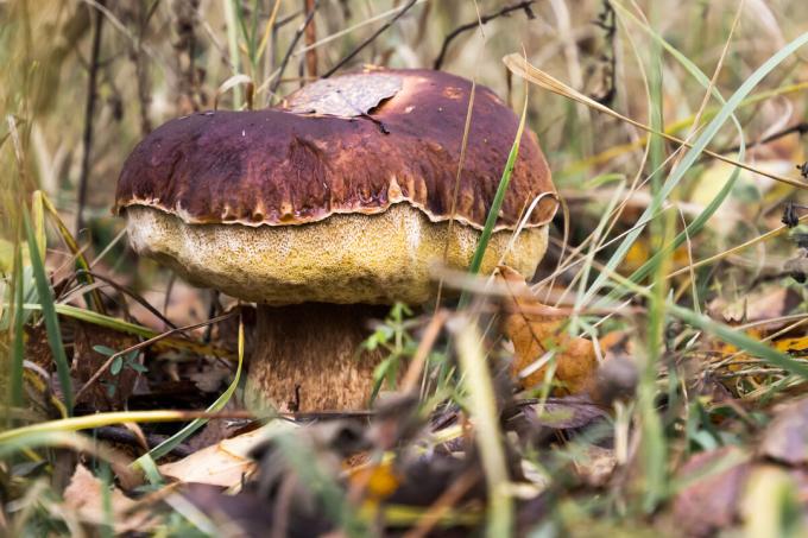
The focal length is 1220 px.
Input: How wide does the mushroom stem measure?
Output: 3.5 centimeters.
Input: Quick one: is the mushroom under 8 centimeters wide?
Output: No.
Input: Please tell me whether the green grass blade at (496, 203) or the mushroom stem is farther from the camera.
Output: The mushroom stem.
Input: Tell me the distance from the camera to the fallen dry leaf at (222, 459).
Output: 32.4 centimeters.
